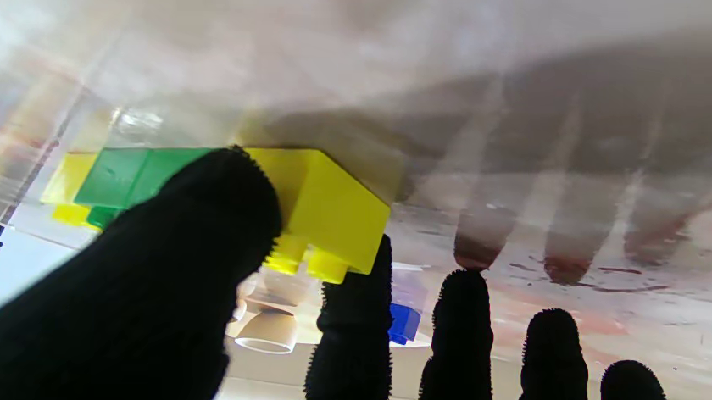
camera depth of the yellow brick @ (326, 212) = 10.3 cm
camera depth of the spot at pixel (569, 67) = 5.9 cm
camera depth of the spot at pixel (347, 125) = 9.4 cm
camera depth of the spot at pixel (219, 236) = 7.2 cm
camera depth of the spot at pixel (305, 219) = 9.8 cm
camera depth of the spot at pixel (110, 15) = 8.7 cm
